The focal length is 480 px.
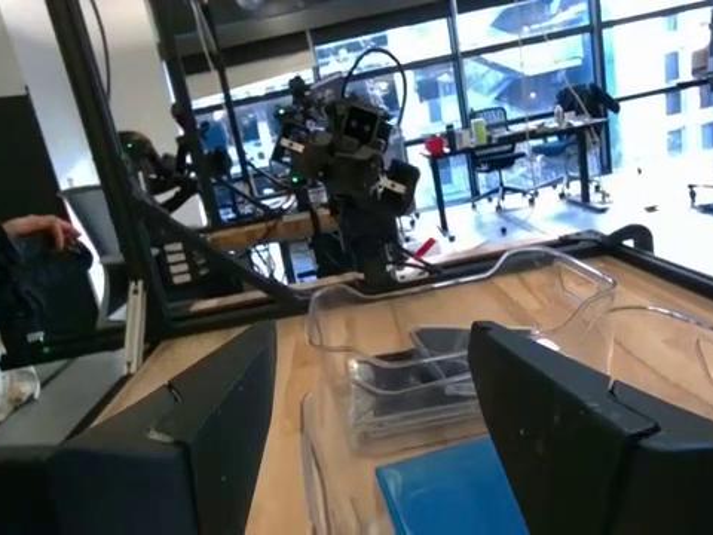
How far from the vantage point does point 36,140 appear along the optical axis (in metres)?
2.671

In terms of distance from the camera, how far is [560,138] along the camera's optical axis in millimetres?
4103

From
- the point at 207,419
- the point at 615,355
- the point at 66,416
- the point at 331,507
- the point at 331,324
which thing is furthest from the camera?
the point at 331,324

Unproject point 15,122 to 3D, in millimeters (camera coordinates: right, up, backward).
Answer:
(-1926, 818, -2629)

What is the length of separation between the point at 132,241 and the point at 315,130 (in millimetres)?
343

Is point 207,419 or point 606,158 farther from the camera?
point 606,158

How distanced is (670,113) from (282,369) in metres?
4.712

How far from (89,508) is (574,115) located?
461.6 cm

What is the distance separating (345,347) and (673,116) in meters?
4.655

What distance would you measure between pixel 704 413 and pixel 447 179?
386.3 centimetres

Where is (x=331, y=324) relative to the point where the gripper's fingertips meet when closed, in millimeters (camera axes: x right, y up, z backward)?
(-43, -65, -594)

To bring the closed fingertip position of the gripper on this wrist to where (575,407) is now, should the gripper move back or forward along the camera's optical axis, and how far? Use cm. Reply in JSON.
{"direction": "back", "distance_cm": 3.5}

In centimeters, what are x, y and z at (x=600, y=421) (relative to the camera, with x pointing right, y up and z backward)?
(3.4, -2.2, -6.8)

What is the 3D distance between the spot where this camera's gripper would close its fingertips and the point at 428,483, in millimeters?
255

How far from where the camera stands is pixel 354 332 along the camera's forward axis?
66.3cm

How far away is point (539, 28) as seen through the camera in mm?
4013

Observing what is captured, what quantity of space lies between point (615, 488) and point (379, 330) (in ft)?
1.913

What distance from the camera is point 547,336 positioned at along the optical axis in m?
0.525

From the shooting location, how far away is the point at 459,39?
399.4 centimetres

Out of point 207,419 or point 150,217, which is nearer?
point 207,419

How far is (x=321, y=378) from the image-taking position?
1.783 feet

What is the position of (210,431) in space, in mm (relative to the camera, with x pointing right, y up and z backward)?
(-19, -22, -63)

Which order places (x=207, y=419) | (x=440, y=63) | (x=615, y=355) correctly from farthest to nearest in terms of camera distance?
(x=440, y=63)
(x=615, y=355)
(x=207, y=419)

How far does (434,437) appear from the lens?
0.407 metres

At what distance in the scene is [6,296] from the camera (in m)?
0.753

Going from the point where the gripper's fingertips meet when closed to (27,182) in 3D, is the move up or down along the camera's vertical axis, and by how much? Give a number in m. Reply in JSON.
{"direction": "up", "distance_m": 0.510}
